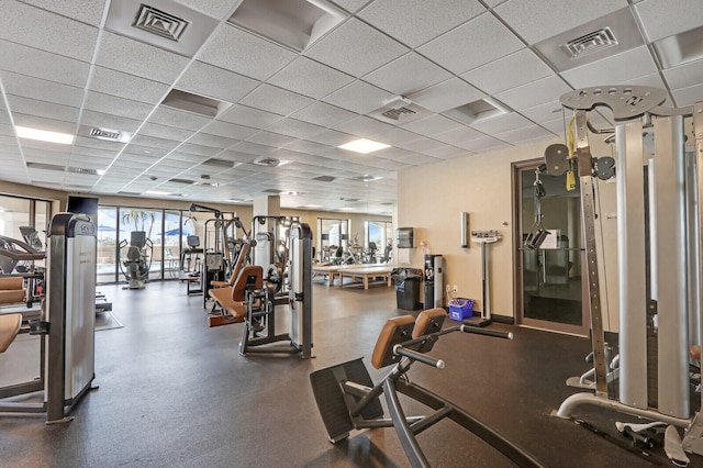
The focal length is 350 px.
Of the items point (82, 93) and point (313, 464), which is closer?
point (313, 464)

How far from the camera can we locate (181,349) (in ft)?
14.0

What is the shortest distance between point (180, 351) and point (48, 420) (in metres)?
1.73

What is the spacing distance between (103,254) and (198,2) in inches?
459

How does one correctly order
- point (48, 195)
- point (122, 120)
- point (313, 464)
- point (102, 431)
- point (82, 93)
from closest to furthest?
point (313, 464) → point (102, 431) → point (82, 93) → point (122, 120) → point (48, 195)

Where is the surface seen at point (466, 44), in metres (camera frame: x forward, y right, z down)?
(2.75, 0.89, -1.47)

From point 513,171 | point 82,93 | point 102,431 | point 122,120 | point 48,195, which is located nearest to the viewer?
point 102,431

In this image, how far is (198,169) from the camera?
24.2ft

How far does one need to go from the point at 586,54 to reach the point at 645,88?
32.0 inches

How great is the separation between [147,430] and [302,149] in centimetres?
445

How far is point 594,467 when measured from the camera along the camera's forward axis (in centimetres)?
205

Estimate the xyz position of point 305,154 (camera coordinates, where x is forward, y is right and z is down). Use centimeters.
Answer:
(617, -80, -139)

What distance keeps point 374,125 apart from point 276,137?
1.51 meters

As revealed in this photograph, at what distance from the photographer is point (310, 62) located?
3.04 metres

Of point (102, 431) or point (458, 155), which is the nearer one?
point (102, 431)

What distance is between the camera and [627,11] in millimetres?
2365

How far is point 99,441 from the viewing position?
2.29 m

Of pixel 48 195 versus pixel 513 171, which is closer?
pixel 513 171

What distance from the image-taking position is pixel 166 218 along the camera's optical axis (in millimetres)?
12219

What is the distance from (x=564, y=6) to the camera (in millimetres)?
2303

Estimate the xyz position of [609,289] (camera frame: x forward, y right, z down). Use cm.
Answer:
(462, 337, 73)

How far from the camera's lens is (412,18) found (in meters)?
2.43

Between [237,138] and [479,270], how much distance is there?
14.5 ft
